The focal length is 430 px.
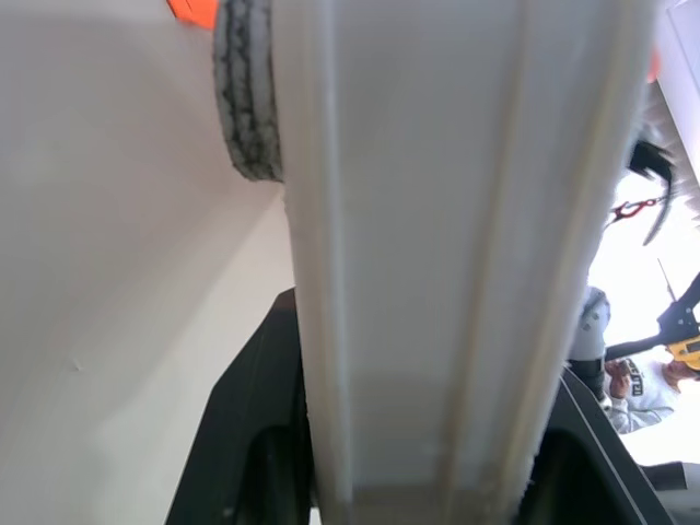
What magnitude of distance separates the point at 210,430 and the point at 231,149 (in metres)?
0.04

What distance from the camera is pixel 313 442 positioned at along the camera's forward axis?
60mm

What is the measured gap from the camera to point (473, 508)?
6.1 centimetres

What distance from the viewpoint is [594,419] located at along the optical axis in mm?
61

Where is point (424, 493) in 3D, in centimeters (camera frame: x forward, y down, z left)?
(6.1, 3.3, -1.1)

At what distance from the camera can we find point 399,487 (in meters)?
0.06

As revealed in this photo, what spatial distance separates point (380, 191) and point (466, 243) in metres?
0.01

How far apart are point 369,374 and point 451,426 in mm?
13

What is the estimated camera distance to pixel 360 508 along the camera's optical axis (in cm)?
6.2

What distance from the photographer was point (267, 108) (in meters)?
0.06

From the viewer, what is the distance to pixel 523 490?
60 millimetres

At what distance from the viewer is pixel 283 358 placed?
0.07m

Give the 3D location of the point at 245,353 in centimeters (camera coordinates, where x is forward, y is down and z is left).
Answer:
(6.8, 1.4, 1.7)

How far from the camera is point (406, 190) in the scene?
5.3 centimetres

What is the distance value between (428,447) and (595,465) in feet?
0.07

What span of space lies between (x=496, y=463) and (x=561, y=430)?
0.034 feet

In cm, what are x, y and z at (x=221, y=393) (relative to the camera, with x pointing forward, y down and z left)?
(6.2, 1.9, 1.8)
